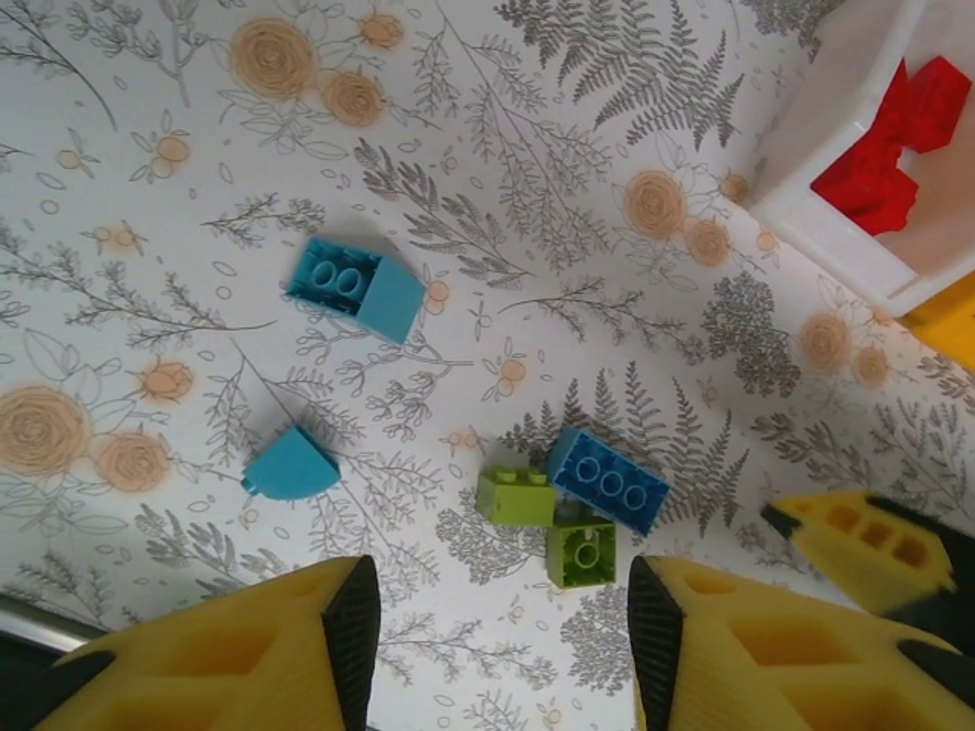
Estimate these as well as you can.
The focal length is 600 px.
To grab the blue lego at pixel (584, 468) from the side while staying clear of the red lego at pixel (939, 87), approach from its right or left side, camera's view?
left
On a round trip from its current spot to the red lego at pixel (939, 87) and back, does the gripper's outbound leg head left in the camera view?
no
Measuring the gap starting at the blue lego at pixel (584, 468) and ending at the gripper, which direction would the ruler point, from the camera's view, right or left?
left
